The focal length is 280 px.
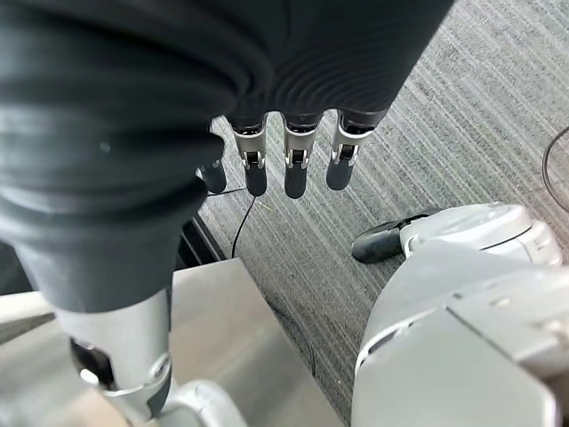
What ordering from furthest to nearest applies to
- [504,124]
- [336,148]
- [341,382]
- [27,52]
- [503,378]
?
1. [341,382]
2. [504,124]
3. [336,148]
4. [503,378]
5. [27,52]

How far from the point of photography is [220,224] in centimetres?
73.2

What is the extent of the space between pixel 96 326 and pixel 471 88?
73.0 cm

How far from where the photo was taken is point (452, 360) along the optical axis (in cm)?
10.8

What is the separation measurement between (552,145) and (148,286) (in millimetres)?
740

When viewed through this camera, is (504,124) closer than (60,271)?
No

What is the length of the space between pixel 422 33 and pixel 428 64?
67.3 cm

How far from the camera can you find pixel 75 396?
14.2cm

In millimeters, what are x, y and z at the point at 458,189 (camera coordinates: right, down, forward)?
(378, -76, 566)

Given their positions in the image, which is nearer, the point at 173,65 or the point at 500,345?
the point at 173,65

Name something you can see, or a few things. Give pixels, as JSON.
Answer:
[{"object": "ribbed grey floor", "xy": [462, 116]}]

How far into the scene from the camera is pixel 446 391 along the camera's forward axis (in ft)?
0.317

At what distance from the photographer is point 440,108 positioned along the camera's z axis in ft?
1.895

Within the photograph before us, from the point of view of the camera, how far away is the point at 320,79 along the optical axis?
7.0 cm

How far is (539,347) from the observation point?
0.321ft

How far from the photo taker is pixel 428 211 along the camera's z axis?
581 mm

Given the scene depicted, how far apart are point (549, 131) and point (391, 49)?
69.5 centimetres

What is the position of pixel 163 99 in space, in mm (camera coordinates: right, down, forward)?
(-18, -22, 48)
